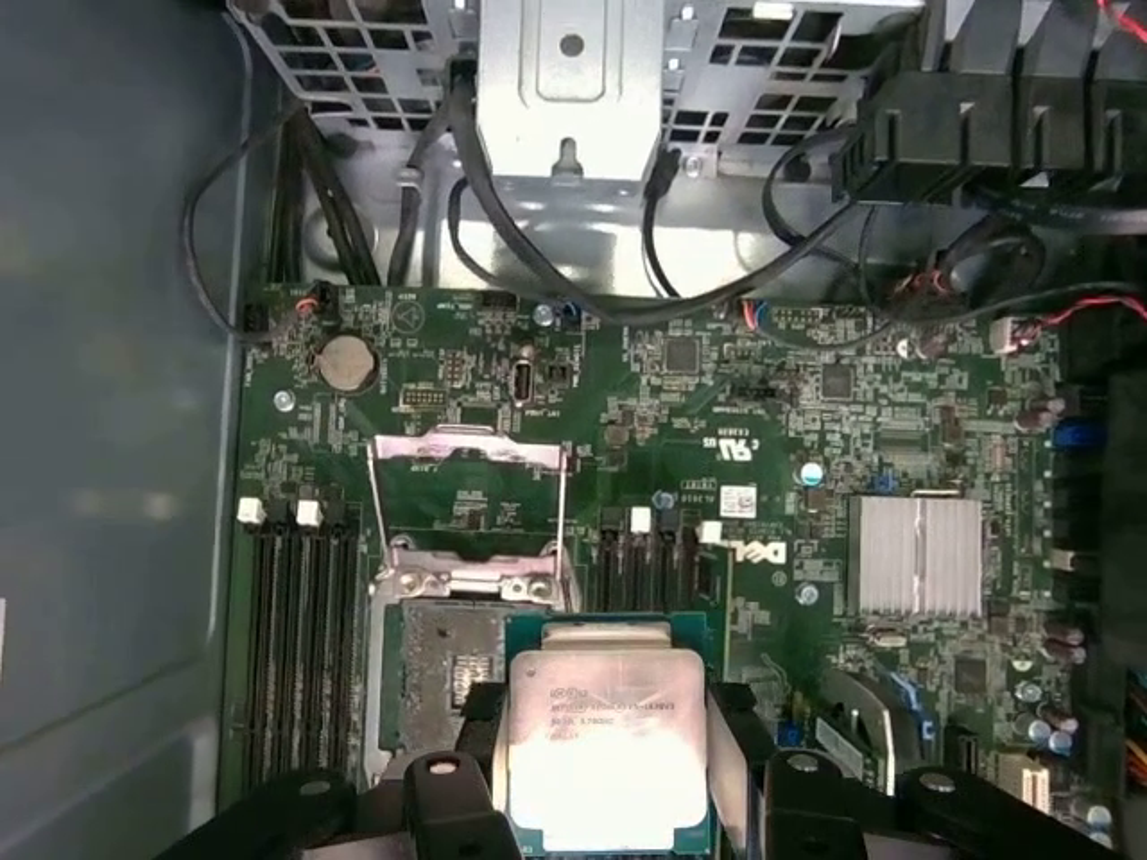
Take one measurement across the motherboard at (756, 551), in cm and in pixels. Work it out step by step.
Actual size ≈ 29.9 cm
Endpoints: (235, 544), (1048, 555)
Size in pixels = √((1048 - 235)² + (555 - 544)²) = 813 px
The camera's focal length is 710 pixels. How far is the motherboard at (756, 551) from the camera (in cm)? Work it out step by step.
Distance = focal length · actual size / size in pixels = 710 · 29.9 / 813 = 26.1 cm
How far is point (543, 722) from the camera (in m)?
0.152
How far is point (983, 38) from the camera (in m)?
0.190
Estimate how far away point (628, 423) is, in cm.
26.2
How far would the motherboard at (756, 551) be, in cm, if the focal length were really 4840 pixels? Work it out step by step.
Distance = focal length · actual size / size in pixels = 4840 · 29.9 / 813 = 178.0 cm
